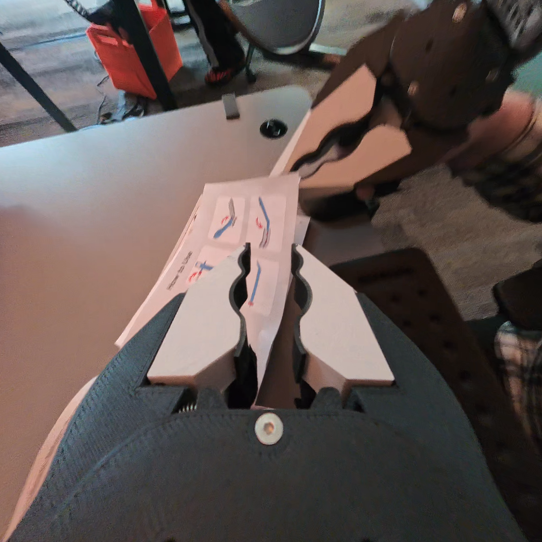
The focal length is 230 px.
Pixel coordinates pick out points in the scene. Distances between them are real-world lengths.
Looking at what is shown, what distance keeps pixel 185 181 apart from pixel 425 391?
28.6 centimetres

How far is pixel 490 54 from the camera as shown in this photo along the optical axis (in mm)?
130

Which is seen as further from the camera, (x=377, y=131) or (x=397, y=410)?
(x=377, y=131)

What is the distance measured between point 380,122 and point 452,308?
15.3cm

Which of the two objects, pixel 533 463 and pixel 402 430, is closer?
pixel 402 430

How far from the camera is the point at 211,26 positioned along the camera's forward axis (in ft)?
3.973

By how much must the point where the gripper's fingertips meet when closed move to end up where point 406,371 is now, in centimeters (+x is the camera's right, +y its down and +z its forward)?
(3.8, 4.4, -8.7)

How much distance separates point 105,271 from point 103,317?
47mm

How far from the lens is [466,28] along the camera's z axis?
0.130m

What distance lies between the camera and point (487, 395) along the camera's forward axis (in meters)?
0.161

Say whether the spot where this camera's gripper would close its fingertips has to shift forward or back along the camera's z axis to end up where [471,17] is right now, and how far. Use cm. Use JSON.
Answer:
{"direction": "back", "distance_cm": 2.3}

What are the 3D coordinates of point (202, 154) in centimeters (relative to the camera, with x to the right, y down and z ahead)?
(-8.5, -14.4, 28.2)

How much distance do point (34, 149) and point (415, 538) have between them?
0.469 metres

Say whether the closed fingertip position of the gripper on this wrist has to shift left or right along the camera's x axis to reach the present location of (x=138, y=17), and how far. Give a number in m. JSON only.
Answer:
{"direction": "left", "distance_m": 0.550}

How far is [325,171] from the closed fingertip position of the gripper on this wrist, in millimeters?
66

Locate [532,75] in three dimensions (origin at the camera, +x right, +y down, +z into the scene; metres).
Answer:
(0.932, -0.698, 0.810)

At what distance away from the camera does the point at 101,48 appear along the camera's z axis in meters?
1.243

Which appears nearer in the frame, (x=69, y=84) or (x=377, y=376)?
(x=377, y=376)

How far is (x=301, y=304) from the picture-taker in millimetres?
107

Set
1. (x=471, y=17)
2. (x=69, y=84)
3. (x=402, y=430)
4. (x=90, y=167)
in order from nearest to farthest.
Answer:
(x=402, y=430)
(x=471, y=17)
(x=90, y=167)
(x=69, y=84)

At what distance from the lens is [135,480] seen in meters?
0.042

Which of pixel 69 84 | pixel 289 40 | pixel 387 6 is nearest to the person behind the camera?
pixel 289 40

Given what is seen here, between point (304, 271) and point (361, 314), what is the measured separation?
3.3cm

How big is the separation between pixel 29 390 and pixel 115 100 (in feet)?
6.254

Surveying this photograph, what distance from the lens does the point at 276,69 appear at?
4.877ft

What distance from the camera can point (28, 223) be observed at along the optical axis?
25.4 cm

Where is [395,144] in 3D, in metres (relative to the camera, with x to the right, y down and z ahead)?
(0.081, -0.082, 0.148)
